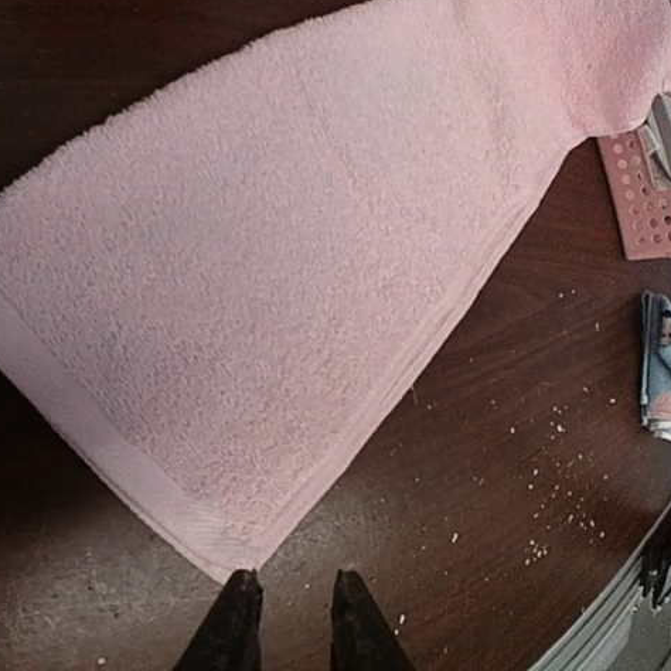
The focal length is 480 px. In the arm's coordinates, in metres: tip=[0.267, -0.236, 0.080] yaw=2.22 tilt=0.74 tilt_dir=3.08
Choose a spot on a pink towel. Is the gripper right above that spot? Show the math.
Pink towel: pixel (215, 288)
Where the gripper would land: (191, 521)
Offset right in the picture ≈ 0.008 m
Offset up in the picture ≈ 0.080 m
Picture right, in the arm's axes = (cos(yaw), sin(yaw)) = (cos(2.22), sin(2.22)) = (-0.605, 0.797)
Picture up, in the arm's axes = (-sin(yaw), cos(yaw)) = (-0.797, -0.605)
Move = offset right * picture right + offset up * picture up = 0.008 * (-0.605, 0.797) + 0.080 * (-0.797, -0.605) = (-0.069, -0.042) m
New position = tip + move = (0.267, -0.236) + (-0.069, -0.042) = (0.198, -0.278) m
Length of the move = sqrt((-0.069)^2 + (-0.042)^2) = 0.081 m
Lined up (within 0.02 m)? 0.081 >= 0.02, so no
